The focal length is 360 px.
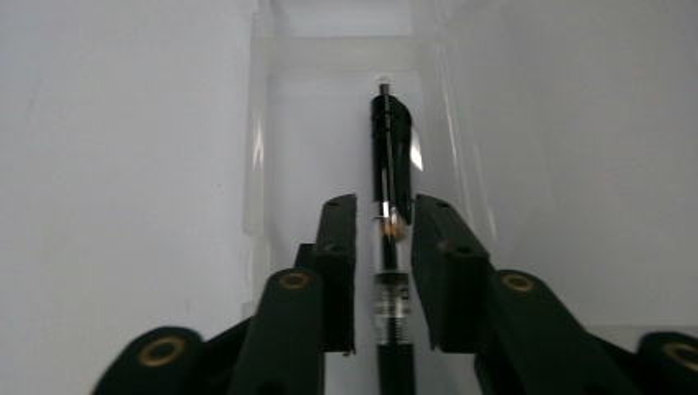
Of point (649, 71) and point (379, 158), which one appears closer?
point (379, 158)

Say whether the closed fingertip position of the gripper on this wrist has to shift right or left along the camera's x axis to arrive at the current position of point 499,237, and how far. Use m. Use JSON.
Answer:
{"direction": "right", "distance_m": 0.048}

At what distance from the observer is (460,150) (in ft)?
0.47

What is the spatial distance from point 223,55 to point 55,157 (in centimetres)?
7.7

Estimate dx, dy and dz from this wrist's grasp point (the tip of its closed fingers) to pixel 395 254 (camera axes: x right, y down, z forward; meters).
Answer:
(0.007, 0.011, 0.008)

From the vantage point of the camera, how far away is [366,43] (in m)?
0.16

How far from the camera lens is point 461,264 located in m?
0.07

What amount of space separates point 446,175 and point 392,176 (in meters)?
0.03

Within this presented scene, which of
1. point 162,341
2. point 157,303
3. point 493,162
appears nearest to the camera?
point 162,341

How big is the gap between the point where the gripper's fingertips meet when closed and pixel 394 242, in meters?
0.01

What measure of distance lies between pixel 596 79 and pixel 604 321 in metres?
0.10

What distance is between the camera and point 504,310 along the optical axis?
0.205ft

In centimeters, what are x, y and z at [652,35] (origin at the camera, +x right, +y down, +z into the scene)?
(14.2, -7.6, 16.5)

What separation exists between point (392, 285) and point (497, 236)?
48 mm

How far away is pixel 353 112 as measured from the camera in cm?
14.7

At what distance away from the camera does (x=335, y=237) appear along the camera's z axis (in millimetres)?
81

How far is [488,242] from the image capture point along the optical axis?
0.438ft

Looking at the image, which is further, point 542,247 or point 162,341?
point 542,247

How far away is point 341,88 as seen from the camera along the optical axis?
151mm

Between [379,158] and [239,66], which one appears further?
[239,66]

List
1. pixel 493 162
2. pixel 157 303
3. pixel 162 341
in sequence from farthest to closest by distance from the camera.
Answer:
pixel 493 162
pixel 157 303
pixel 162 341

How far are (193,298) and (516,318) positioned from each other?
0.10 metres

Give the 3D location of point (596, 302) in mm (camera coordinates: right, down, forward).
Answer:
(90, 38, 128)

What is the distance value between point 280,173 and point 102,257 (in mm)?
70

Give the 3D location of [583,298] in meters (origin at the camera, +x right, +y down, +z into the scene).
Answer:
(0.086, 0.036, 0.129)

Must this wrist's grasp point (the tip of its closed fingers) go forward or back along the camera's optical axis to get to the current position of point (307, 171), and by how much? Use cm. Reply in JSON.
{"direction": "forward", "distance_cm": 2.7}

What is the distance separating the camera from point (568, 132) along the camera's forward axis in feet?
0.49
